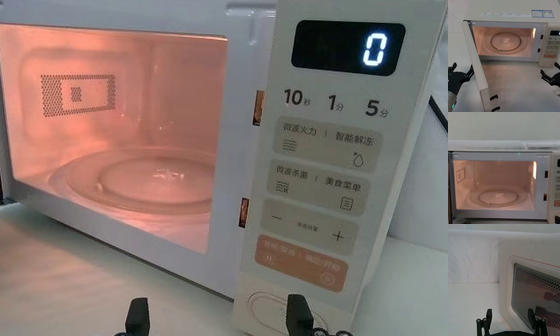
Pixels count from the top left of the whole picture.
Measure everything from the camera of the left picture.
In this picture, how far from the camera is the beige keys at (328, 138)?

The beige keys at (328, 138) sits about 19.8 cm away.

Give me the longest visible dimension of the digital display at (348, 46).

My estimate is 5.3 cm.

Give me the range from the camera to the digital display at (348, 46).

Approximately 18.0 cm.

